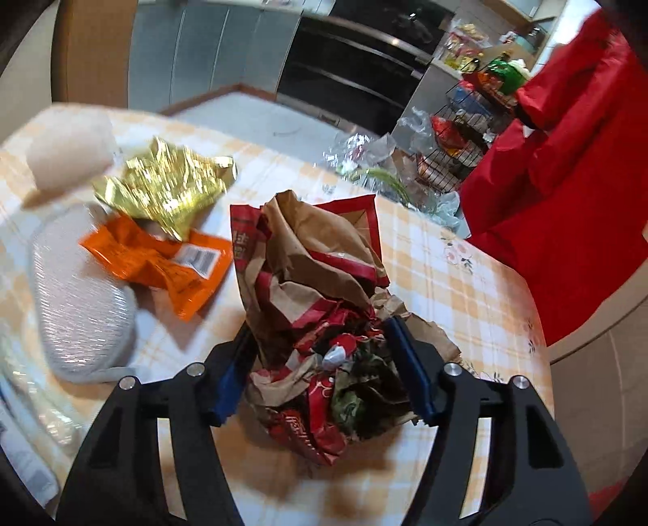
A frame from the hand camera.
how far away is the point at x=124, y=243 from the camera in this shot
Measure in centimeters.
13.6
depth of the point at x=283, y=69
Measure in centimeters.
138.5
Find the real distance, not the image one, between the point at x=250, y=411 and the point at x=124, y=243. Measure in centimeters.
14.4
Based on this photo, what's the distance between the point at x=283, y=69 and the point at x=529, y=251? Measure in centimeters.
183.3
what depth is the point at x=451, y=64 at
Measure in centimeters.
106.9
Estimate depth: the point at x=250, y=411. Measure in centimeters.
12.8
The point at x=467, y=166 and the point at x=492, y=387: which one is nearer to the camera?
point at x=492, y=387
What depth does the camera see the point at x=529, y=251 at? Measure in centimeters.
31.7
